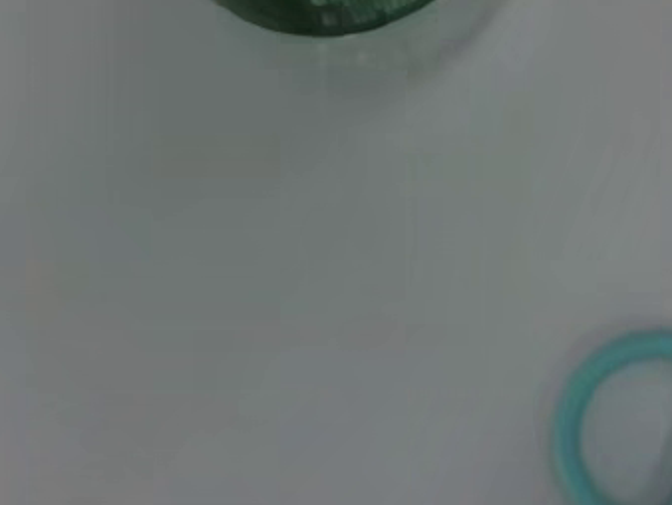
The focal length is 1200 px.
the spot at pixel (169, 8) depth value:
229 mm
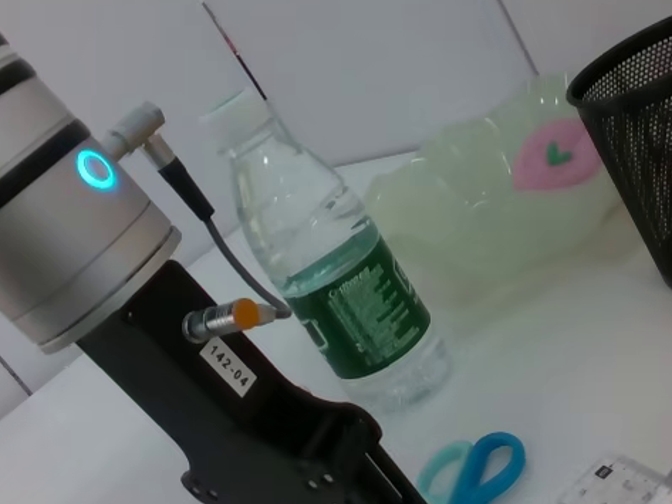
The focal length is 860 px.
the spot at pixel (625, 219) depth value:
483 mm
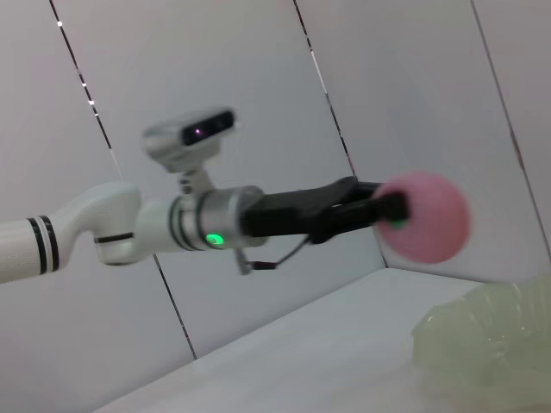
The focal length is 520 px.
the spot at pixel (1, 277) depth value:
518 mm
